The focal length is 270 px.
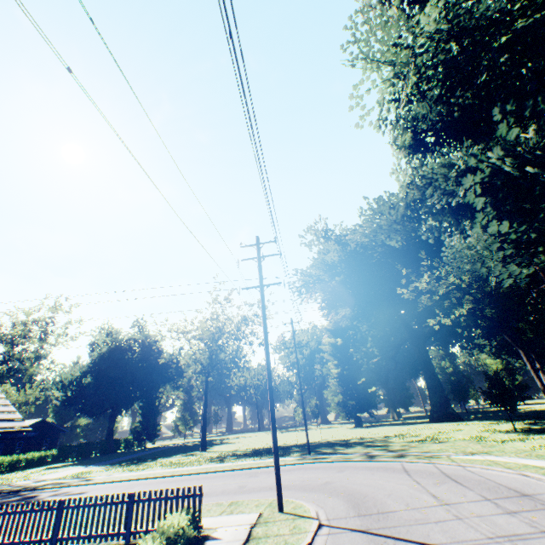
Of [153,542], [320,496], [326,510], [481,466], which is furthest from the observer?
[481,466]

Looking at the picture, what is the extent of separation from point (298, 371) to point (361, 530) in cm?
1836

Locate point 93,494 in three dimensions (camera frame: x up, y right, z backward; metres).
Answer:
(-13.51, -10.92, -16.59)

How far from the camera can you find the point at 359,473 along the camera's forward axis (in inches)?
573

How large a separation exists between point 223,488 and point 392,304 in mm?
33622

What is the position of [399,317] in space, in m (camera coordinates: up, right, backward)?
(-6.96, 19.81, -42.41)

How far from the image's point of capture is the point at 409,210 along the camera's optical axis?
2034 centimetres

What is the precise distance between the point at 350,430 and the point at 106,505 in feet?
142

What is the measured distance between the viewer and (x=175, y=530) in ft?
24.0

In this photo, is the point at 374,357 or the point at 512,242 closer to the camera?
the point at 512,242

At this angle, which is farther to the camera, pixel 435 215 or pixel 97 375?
pixel 97 375

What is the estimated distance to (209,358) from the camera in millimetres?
40281

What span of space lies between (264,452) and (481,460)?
19.6 meters

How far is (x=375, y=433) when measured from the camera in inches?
1400

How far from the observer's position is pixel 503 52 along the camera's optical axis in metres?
17.7

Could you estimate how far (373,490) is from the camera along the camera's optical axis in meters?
11.3

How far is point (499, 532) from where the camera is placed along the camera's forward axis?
22.2ft

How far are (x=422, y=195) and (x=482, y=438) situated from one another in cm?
1968

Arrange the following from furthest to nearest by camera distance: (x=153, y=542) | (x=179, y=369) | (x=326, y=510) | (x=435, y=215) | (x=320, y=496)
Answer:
(x=179, y=369) > (x=435, y=215) > (x=320, y=496) > (x=326, y=510) > (x=153, y=542)

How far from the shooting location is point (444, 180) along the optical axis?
58.4ft

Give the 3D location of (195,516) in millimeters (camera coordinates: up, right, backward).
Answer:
(-7673, -2424, -8570)

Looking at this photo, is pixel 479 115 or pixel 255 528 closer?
pixel 255 528

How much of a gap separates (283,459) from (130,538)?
15010 mm
